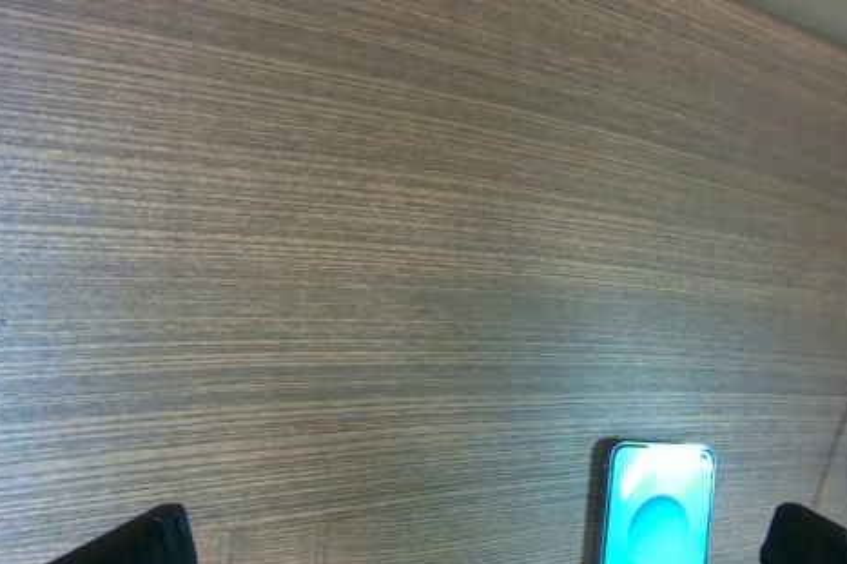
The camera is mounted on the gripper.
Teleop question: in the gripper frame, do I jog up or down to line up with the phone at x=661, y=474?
Down.
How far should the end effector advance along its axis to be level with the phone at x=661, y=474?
About 0.171 meters.
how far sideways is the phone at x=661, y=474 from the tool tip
0.093 meters to the right.
